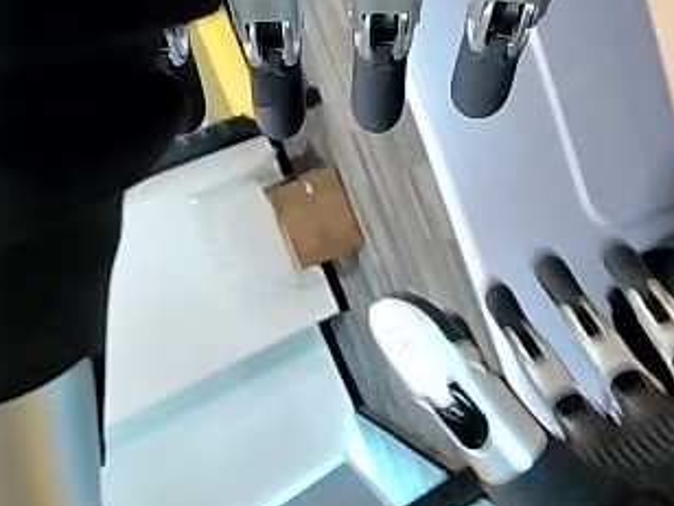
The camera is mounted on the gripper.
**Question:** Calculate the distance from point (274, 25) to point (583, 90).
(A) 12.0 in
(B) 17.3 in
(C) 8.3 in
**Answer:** (A)

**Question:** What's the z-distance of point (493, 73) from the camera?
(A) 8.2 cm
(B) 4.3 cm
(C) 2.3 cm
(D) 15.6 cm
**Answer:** (D)

